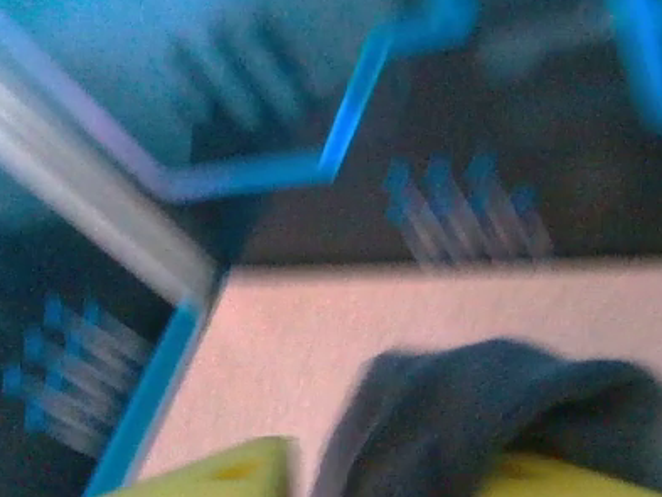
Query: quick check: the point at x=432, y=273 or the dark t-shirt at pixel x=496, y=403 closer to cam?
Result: It's the dark t-shirt at pixel x=496, y=403.
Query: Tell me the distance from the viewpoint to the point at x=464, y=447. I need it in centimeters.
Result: Approximately 8.1 centimeters.
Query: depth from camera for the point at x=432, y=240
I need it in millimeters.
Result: About 597 millimeters from the camera.
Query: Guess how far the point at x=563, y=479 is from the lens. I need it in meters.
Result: It's about 0.075 meters away.
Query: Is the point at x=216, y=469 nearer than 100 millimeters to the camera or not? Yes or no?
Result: yes
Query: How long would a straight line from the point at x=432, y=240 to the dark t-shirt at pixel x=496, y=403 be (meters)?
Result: Around 0.522 meters.
